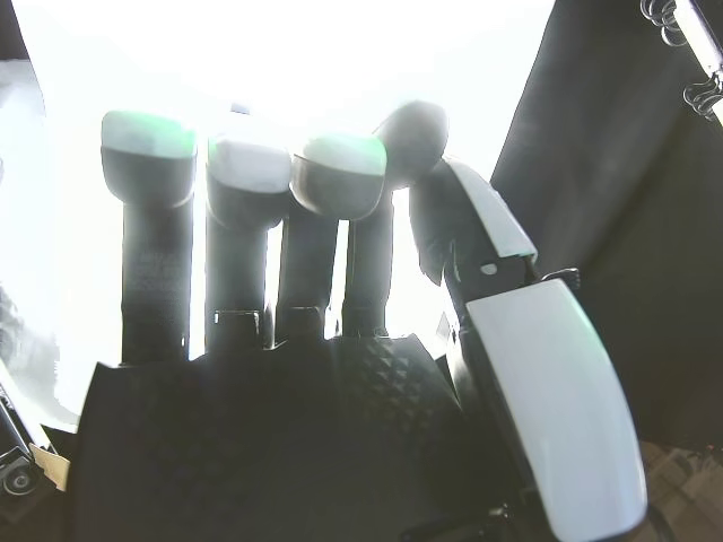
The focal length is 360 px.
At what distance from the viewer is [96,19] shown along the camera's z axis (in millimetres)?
278

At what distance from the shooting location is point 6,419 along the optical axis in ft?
1.158

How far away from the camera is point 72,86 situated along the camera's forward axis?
29.5 cm

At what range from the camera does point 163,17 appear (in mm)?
292

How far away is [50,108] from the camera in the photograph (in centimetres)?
29.8

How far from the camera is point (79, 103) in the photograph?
0.303m

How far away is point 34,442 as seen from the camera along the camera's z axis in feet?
1.185
